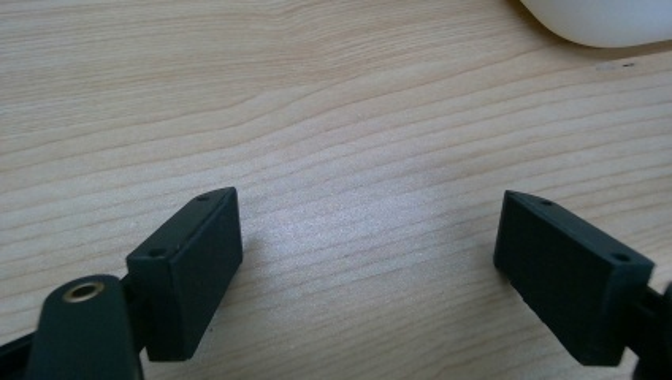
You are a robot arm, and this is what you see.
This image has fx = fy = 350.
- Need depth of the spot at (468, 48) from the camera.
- ~0.154 m
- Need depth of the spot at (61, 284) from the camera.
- ~0.107 m
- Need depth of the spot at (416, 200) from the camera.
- ~0.121 m
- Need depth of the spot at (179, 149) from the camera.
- ~0.129 m
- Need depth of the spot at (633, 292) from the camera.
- ~0.061 m
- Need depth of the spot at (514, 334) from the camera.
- ~0.103 m
